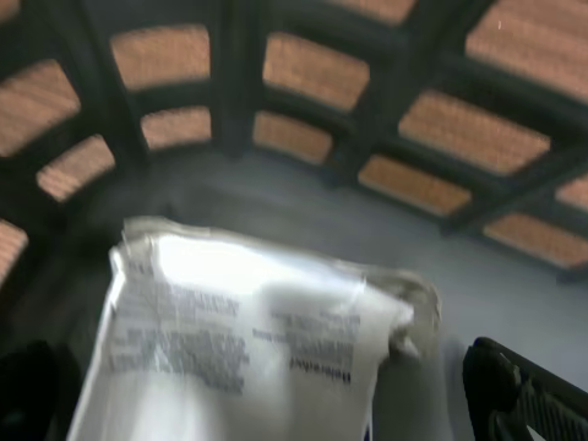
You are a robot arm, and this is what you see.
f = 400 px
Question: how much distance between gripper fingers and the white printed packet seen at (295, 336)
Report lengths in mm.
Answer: 11

